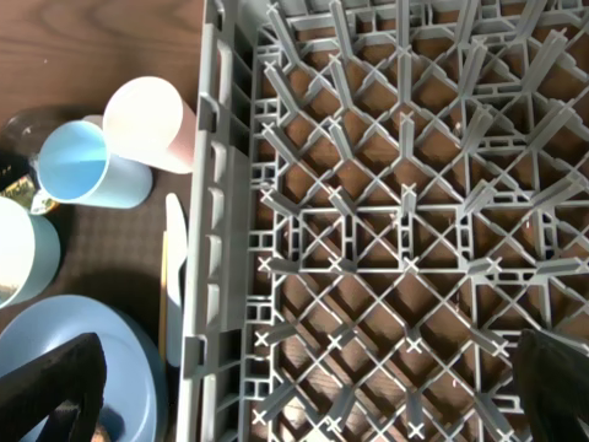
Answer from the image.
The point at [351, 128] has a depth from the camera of 15.0 inches.
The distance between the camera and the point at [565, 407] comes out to 2.8 inches.
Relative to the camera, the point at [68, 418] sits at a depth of 3.2 inches.
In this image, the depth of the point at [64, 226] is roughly 17.9 inches.
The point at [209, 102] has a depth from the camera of 13.1 inches.
